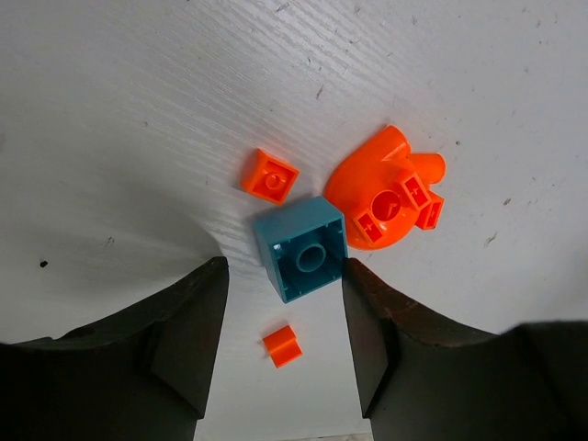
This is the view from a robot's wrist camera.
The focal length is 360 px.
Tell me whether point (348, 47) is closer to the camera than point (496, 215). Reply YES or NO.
YES.
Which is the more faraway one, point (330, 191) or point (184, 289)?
point (330, 191)
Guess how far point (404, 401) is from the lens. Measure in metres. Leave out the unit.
0.065
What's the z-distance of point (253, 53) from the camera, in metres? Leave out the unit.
0.119
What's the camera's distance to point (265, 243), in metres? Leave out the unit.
0.135
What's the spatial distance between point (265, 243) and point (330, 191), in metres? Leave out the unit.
0.039
